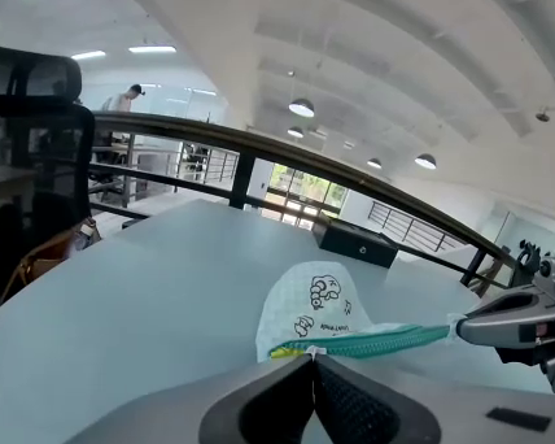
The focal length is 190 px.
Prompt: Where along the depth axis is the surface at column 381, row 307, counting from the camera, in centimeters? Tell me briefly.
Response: Around 32 cm.

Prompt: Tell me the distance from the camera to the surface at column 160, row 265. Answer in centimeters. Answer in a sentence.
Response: I'd say 28 cm.

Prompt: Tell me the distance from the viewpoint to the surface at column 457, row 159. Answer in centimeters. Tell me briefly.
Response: 427 cm or so.

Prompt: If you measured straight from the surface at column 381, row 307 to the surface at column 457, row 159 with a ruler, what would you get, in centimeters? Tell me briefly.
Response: About 660 cm.

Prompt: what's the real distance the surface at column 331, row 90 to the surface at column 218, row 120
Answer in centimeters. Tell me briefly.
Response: 296 cm

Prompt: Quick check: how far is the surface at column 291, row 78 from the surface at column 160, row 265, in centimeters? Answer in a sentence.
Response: My estimate is 601 cm.

